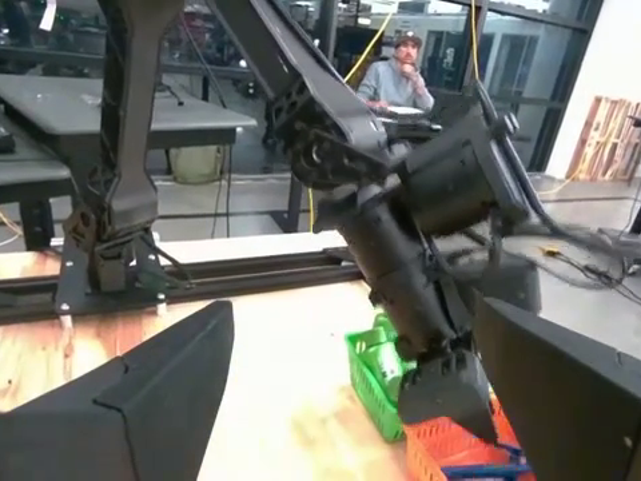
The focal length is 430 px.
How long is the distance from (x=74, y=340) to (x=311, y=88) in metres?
0.400

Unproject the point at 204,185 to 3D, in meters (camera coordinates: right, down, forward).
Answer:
(-0.935, -0.449, 3.495)

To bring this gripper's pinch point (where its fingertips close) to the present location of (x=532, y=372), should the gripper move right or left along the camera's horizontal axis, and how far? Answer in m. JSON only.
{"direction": "right", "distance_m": 0.030}

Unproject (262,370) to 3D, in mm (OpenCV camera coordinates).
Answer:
(-65, 146, 485)

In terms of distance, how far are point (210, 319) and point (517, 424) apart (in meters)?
0.067

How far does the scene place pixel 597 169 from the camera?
477.4cm

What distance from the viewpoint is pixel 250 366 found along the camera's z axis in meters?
0.489

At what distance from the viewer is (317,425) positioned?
42.4cm

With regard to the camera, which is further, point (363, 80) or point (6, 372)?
point (363, 80)

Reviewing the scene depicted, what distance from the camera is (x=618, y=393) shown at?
62 millimetres

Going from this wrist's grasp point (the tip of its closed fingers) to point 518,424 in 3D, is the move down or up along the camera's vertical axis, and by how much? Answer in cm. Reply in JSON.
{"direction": "down", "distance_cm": 1.9}

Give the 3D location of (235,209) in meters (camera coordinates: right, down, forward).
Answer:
(-0.610, -0.226, 3.112)

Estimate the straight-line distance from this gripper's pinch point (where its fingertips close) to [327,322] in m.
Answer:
0.486

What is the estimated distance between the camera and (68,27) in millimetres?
2778

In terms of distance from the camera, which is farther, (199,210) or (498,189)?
(199,210)

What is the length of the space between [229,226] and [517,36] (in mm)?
3510

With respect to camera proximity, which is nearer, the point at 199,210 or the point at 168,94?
the point at 168,94

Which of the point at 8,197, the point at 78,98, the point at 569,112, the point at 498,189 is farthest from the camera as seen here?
the point at 569,112

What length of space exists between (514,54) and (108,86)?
15.673ft

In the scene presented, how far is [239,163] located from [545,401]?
11.890 ft

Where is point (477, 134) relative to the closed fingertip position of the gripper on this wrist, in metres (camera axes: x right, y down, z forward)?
(0.085, -0.083, 0.152)

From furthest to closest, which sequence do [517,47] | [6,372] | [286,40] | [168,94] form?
[517,47] → [168,94] → [6,372] → [286,40]

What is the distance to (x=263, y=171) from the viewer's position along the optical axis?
3661mm

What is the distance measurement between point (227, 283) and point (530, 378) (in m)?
0.568

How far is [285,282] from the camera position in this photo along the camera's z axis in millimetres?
651

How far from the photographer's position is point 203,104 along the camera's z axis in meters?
1.160

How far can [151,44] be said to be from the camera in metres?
0.410
